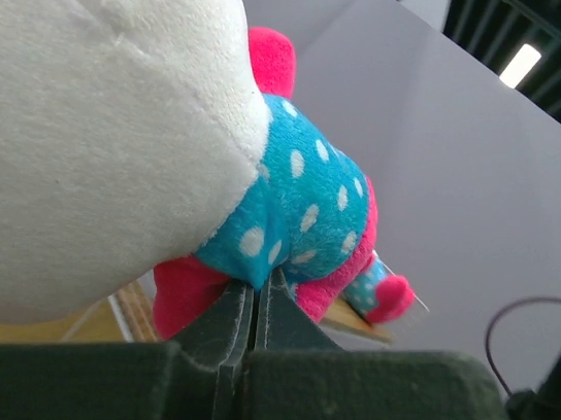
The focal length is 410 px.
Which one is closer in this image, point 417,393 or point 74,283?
point 417,393

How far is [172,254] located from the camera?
0.345ft

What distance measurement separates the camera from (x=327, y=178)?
123mm

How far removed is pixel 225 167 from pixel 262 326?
3.8cm

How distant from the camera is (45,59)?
7.1 cm

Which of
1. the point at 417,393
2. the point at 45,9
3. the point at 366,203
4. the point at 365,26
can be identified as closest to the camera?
the point at 417,393

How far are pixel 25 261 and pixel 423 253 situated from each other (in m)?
0.89

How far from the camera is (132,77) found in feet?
0.26

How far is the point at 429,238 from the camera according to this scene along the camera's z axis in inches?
34.97

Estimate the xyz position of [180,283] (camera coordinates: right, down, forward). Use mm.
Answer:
(-30, 22, 122)

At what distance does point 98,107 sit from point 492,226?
924mm

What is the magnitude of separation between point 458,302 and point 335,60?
63.2 centimetres

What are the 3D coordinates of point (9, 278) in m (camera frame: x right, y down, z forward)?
(-0.057, 0.014, 0.084)

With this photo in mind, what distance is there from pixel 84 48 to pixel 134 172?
2.5 cm

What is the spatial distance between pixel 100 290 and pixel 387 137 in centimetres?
91.5

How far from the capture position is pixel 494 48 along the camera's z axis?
3412 mm

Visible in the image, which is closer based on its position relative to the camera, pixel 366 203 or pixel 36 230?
pixel 36 230

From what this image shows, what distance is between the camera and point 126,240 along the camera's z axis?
9.1 centimetres

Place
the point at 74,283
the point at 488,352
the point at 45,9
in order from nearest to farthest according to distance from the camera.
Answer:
1. the point at 45,9
2. the point at 74,283
3. the point at 488,352

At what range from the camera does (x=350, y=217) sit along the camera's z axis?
0.13 metres

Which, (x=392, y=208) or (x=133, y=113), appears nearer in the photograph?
(x=133, y=113)

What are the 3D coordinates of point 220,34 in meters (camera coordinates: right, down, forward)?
(-0.013, -0.039, 0.090)

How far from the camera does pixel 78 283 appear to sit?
0.09 metres
